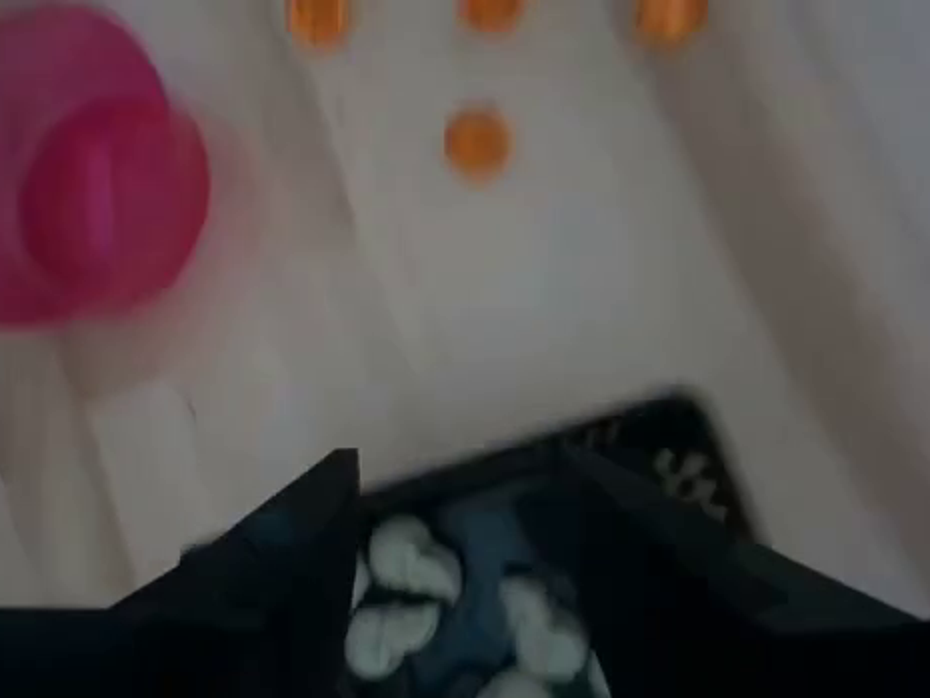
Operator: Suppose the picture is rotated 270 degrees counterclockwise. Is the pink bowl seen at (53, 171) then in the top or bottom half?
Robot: top
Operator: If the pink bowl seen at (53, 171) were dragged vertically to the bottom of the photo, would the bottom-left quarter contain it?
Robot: yes
